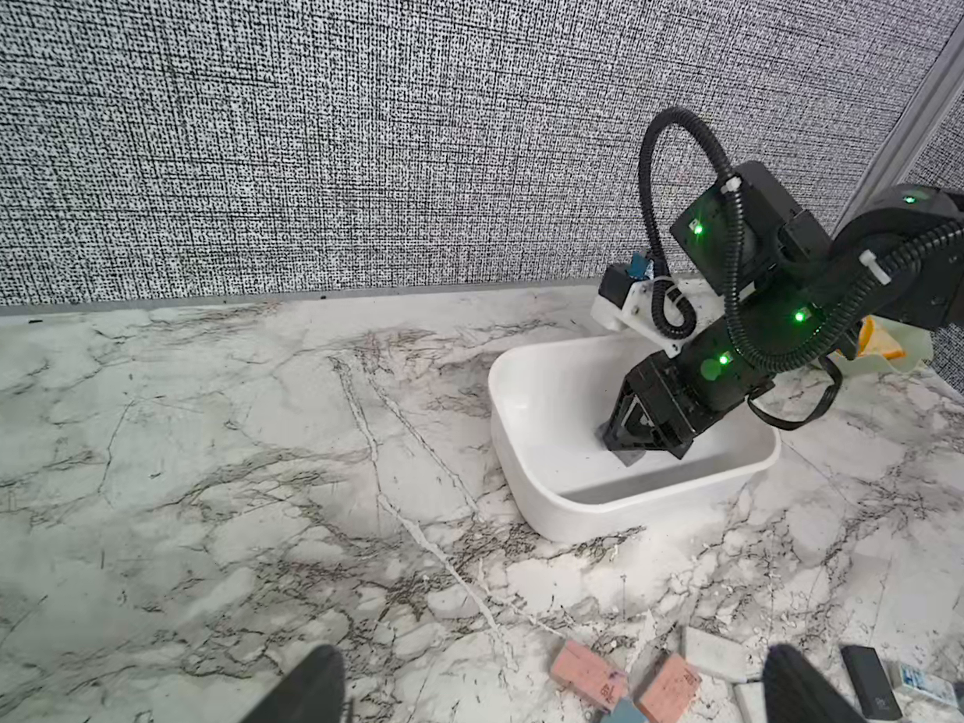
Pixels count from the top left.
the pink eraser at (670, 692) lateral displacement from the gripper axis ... 8.1 centimetres right.
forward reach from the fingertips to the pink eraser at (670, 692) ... 15.1 centimetres.
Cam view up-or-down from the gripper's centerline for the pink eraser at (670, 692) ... Down.
